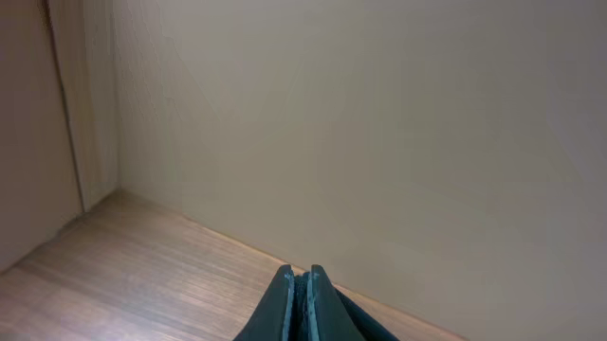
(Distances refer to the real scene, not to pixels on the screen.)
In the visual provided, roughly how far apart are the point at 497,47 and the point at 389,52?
5.69 inches

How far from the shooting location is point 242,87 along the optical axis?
1.876 ft

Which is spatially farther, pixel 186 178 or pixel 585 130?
pixel 186 178

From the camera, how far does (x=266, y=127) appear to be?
606 mm

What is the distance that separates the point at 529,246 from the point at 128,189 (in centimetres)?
94.8

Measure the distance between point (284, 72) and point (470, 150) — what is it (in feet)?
1.120

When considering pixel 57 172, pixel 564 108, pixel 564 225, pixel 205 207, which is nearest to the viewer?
pixel 564 108

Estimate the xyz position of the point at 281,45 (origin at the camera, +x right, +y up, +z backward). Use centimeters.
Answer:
(-3.7, 20.8, -50.8)

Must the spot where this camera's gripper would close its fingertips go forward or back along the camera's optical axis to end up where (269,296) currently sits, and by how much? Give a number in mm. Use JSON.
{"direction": "back", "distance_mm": 23}

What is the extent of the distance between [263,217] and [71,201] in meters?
0.435

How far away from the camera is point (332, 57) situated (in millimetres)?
493

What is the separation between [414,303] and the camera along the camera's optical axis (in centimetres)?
75.6

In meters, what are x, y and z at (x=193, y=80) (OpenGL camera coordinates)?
(-0.213, 0.175, -0.595)

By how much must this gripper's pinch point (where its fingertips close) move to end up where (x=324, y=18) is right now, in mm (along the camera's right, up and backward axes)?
(33, 266, -369)

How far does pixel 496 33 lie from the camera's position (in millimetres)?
411

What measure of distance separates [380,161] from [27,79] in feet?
2.027

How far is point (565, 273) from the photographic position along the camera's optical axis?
0.588 m

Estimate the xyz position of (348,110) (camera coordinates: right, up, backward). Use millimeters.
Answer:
(78, 106, -536)

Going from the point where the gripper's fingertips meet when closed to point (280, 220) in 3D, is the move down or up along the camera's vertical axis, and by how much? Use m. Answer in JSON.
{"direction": "down", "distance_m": 0.083}

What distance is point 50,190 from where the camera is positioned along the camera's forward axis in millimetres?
630

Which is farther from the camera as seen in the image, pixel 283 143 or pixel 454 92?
pixel 283 143

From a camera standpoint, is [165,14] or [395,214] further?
[395,214]

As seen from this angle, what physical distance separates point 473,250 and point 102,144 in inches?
33.51

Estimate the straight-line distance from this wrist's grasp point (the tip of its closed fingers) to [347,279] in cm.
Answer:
73.5

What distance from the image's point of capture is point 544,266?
0.594 m

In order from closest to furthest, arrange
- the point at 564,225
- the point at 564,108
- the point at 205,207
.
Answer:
the point at 564,108 < the point at 564,225 < the point at 205,207

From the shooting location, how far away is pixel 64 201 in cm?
67.2
